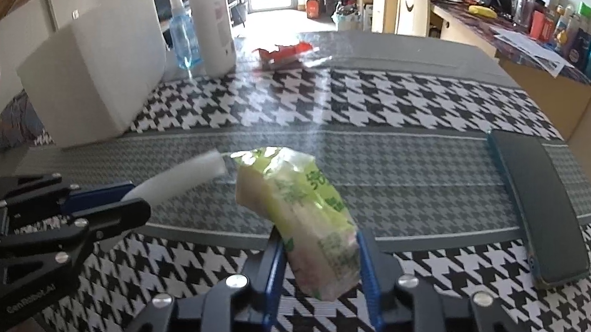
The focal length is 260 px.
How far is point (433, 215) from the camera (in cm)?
16.8
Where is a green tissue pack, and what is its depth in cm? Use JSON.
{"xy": [308, 218], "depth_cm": 10.5}
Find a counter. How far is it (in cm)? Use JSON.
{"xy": [404, 101], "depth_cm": 26.3}
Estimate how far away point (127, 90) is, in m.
0.239
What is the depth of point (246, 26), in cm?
274.4
